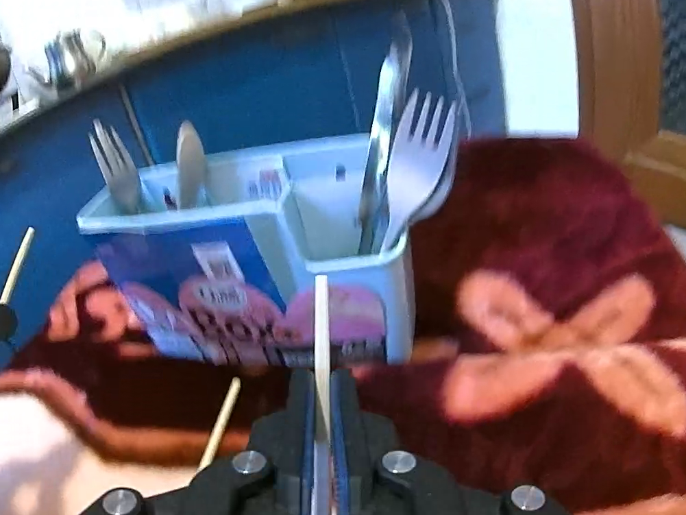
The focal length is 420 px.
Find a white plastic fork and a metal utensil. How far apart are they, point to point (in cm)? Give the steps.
White plastic fork: at (421, 149), depth ~ 18.4 cm
Metal utensil: at (394, 71), depth ~ 18.3 cm
Difference across the image ~ 4.1 cm
Depth difference = 18.4 - 18.3 = 0.1 cm
Distance = sqrt(difference across the image**2 + depth difference**2) = sqrt(4.1**2 + 0.1**2) = 4.1 cm
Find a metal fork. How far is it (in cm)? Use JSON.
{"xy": [112, 158], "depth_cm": 24.9}
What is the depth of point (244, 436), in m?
0.21
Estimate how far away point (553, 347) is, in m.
0.23
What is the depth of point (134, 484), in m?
0.20
